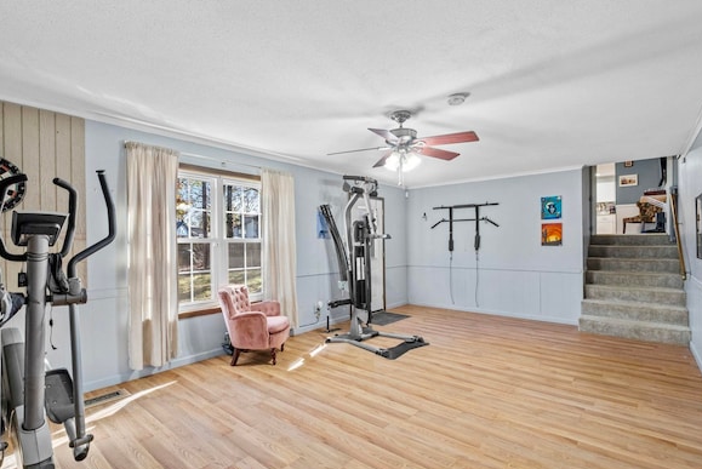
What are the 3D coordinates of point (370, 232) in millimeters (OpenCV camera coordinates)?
(270, -30, 4992)

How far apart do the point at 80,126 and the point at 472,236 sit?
6176 millimetres

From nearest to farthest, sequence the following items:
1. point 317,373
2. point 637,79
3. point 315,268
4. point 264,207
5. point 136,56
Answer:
point 136,56 → point 637,79 → point 317,373 → point 264,207 → point 315,268

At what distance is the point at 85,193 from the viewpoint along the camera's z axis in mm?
3314

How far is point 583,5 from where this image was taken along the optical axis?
182 cm

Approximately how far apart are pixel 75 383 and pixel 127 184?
2.23 m

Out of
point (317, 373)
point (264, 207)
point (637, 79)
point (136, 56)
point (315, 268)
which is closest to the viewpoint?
point (136, 56)

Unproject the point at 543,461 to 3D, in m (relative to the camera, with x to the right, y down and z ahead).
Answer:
(1.22, 1.44, 2.25)

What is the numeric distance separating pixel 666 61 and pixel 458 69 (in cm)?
136

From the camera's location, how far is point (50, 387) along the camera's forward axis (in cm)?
261

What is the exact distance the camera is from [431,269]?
295 inches

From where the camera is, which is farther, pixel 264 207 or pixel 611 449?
pixel 264 207

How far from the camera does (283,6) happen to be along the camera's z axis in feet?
5.97

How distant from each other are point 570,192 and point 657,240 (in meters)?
2.11

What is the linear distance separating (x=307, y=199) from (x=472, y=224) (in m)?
3.37

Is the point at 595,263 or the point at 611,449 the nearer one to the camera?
the point at 611,449

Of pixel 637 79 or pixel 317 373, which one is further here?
pixel 317 373

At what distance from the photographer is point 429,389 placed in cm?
335

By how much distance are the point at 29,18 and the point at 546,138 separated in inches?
183

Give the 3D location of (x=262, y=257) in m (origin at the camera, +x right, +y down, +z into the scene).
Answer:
(-1.20, 0.32, 4.82)

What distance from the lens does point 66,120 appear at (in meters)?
3.22

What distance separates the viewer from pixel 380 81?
2.67m

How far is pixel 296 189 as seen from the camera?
17.6ft
